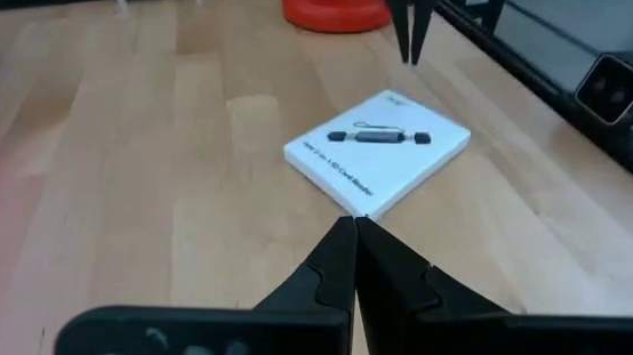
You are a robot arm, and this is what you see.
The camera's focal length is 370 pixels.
Compute the depth of the surface at [591, 191] in camera coordinates. In centimetres, please.
26.6
Distance of the surface at [328, 284] from the lens (centimetres)?
6.6
Estimate depth: the surface at [375, 102]. In centimetres, please.
31.8
what is distance of the surface at [360, 128] to the camera
In centimetres, please.
29.1
